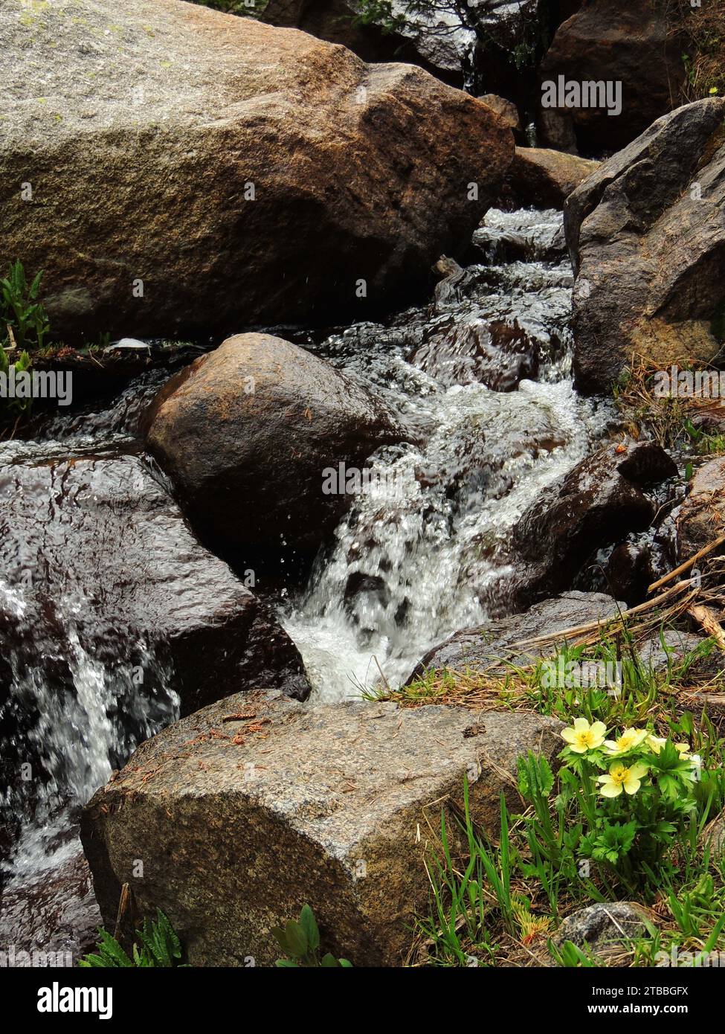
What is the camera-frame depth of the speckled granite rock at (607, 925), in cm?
201.6
